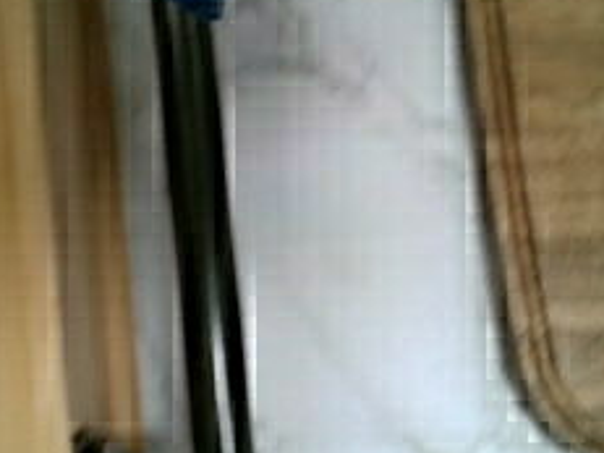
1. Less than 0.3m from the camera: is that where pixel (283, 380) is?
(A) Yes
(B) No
(B)
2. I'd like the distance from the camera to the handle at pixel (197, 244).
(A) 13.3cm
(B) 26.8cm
(B)
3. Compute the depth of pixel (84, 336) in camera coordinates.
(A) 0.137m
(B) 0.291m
(B)
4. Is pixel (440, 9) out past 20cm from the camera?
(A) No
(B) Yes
(B)
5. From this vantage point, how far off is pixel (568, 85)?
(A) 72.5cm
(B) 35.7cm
(B)
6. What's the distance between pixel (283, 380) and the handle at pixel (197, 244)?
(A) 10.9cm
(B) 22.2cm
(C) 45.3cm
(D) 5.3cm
(A)
